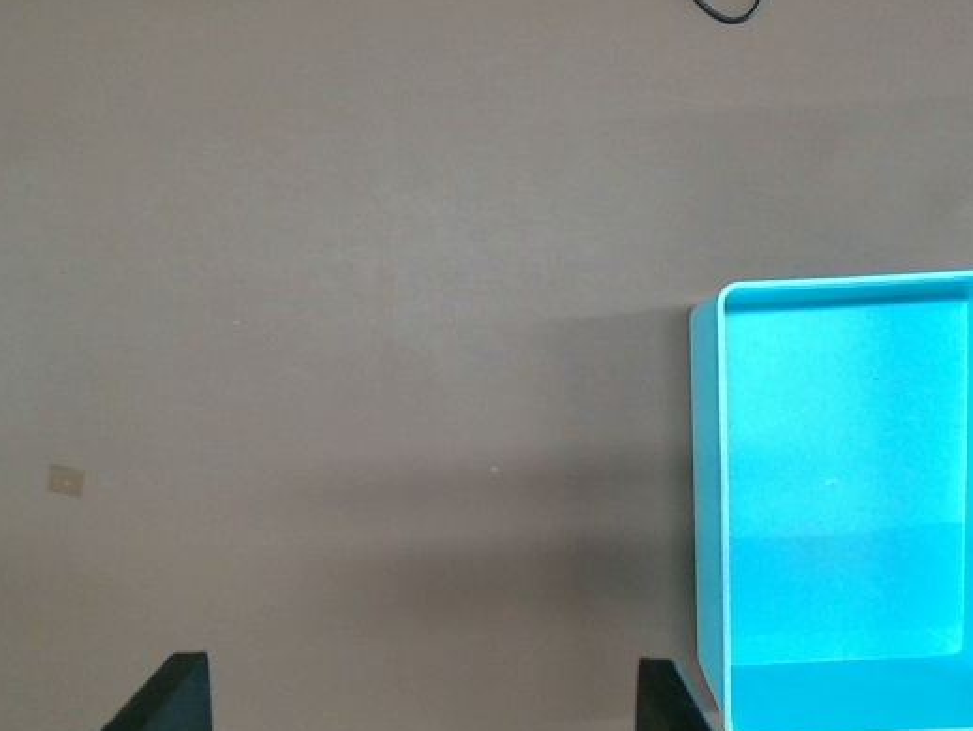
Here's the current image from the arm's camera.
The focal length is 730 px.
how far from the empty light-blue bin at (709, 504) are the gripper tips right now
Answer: It measures 41.3 cm.
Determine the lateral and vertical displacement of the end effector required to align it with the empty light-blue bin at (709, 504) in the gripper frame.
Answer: Move 18.5 cm right and 5.1 cm down.
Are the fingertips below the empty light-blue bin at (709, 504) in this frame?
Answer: Yes.
